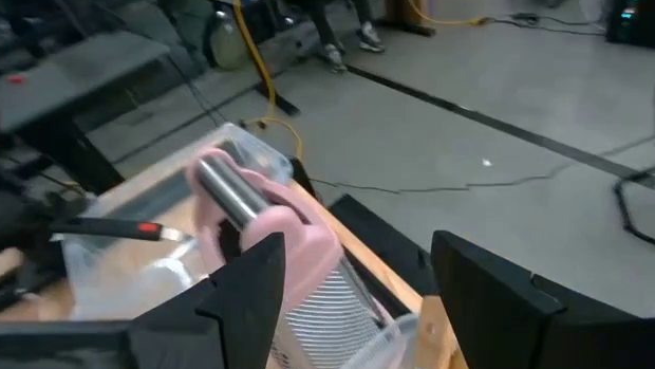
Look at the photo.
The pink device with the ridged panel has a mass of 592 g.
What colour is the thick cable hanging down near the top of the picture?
The cable is yellow.
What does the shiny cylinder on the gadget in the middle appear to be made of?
It appears to be made of metal.
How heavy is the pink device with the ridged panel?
592 g
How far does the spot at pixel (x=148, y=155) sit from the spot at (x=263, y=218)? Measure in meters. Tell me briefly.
Somewhere around 2.94 m.
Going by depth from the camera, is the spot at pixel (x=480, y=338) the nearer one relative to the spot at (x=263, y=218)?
Yes.
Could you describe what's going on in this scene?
A gripper with two dark fingers is positioned over a work surface holding a pink device with a shiny cylinder and a ridged metal panel, along with clear plastic containers. Beyond it is a grey floor with cables running across it, and someone's legs and shoes are visible at the top.
